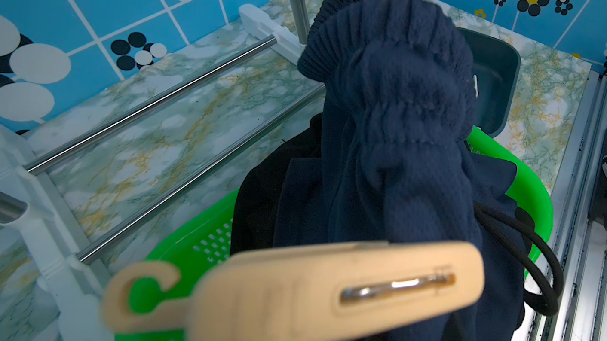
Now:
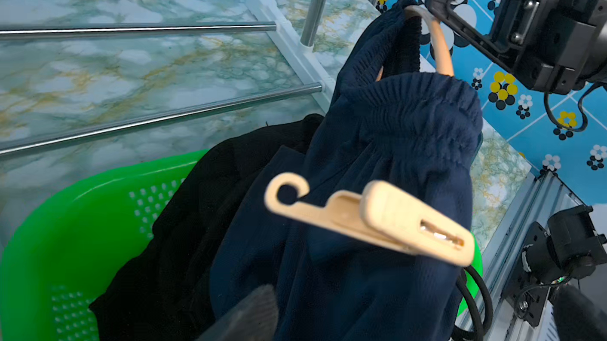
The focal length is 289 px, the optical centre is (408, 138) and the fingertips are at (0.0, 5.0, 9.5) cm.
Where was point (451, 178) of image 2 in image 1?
[410, 175]
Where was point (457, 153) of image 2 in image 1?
[417, 126]
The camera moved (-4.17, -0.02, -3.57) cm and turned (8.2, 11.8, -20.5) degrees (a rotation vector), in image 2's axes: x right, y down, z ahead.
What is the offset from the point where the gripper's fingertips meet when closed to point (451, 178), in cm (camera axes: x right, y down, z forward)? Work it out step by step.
In image 1: (410, 175)
Lens distortion: small
Corrected for the turn = (410, 175) rotated by (-8.2, -11.8, 20.5) degrees = (328, 206)
Parallax in x = 328 − 451 = -123 px
Pixels from centre = 328 − 408 = -80 px
Depth = (focal length × move right − pixels from centre × move ahead) / parallax = (289 × (-4.17) − (-80) × (-3.57)) / (-123) = (-1205.13 − 285.6) / (-123) = -1490.73 / (-123) = 12.1 cm
Right of the camera = (x − centre x) × depth / focal length = (451 − 408) × 12.1 / 289 = 1.8 cm
Down from the camera = (y − centre y) × depth / focal length = (178 − 138) × 12.1 / 289 = 1.7 cm
Offset = (right, down, depth) − fingertips = (1.8, 1.7, 12.1) − (0.0, 5.0, 9.5) = (1.8, -3.3, 2.6) cm
Would closing now pinch that exact spot? no
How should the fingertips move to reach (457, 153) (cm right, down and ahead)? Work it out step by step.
In image 1: (417, 126)
Lens distortion: small
Corrected for the turn = (417, 126) rotated by (-8.2, -11.8, 20.5) degrees = (354, 160)
Parallax in x = 354 − 457 = -103 px
Pixels from centre = 354 − 408 = -54 px
Depth = (focal length × move right − pixels from centre × move ahead) / parallax = (289 × (-4.17) − (-54) × (-3.57)) / (-103) = (-1205.13 − 192.78) / (-103) = -1397.91 / (-103) = 13.6 cm
Right of the camera = (x − centre x) × depth / focal length = (457 − 408) × 13.6 / 289 = 2.3 cm
Down from the camera = (y − centre y) × depth / focal length = (153 − 138) × 13.6 / 289 = 0.7 cm
Offset = (right, down, depth) − fingertips = (2.3, 0.7, 13.6) − (0.0, 5.0, 9.5) = (2.3, -4.3, 4.1) cm
Would closing now pinch that exact spot? no
